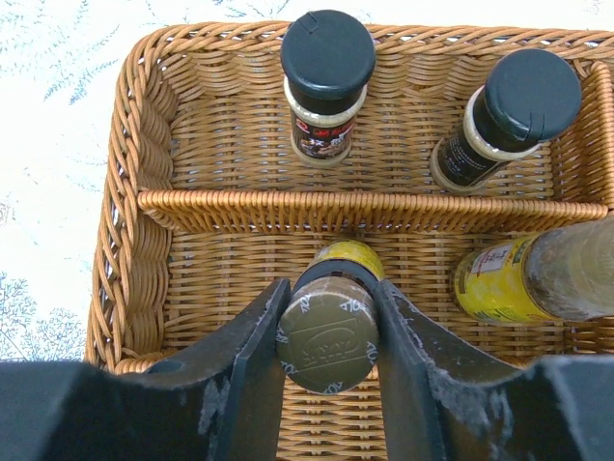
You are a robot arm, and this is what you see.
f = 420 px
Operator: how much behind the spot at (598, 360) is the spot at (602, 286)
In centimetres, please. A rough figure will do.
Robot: 9
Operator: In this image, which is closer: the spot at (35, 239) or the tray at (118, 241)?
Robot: tray at (118, 241)
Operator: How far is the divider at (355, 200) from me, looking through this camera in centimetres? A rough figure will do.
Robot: 22
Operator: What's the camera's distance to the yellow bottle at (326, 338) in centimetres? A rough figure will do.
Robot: 11
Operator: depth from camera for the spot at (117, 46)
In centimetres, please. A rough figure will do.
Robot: 31
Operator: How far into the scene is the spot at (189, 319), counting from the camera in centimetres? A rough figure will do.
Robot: 26
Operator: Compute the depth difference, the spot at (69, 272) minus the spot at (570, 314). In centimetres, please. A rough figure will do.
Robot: 14
